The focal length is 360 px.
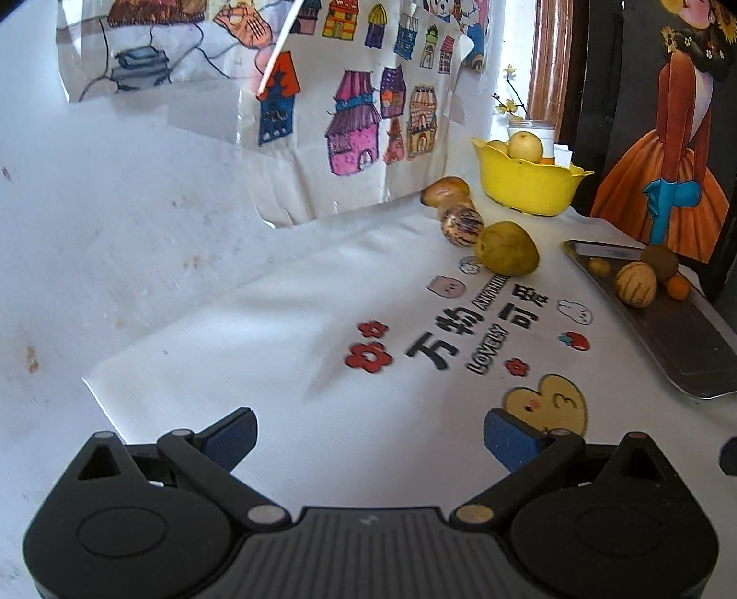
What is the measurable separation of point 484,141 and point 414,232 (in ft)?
1.011

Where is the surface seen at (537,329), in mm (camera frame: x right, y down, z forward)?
(142, 23, 274)

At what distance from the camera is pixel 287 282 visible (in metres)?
0.302

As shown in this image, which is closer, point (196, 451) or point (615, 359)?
point (196, 451)

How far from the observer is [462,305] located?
297mm

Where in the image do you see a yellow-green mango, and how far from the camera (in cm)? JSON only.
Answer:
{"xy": [507, 248], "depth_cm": 32.2}

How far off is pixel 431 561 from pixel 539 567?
0.059 ft

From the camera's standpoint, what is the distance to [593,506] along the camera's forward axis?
0.051 meters

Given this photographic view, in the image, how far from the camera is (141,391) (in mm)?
184

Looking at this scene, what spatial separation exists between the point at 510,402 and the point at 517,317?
0.334 ft

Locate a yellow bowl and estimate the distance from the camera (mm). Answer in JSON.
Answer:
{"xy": [530, 188], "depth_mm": 497}

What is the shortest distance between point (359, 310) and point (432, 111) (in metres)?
0.326

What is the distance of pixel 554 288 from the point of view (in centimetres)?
33.9

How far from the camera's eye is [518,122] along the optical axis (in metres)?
0.491

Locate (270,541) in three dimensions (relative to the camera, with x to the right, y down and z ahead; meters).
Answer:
(-0.016, 0.040, 0.047)

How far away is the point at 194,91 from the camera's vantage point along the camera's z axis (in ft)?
0.633

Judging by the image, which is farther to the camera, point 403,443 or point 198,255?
point 198,255

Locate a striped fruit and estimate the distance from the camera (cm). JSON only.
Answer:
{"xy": [462, 226], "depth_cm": 37.7}

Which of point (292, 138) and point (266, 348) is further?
point (292, 138)

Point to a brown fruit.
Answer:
[445, 190]

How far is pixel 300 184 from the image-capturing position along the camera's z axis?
0.964ft
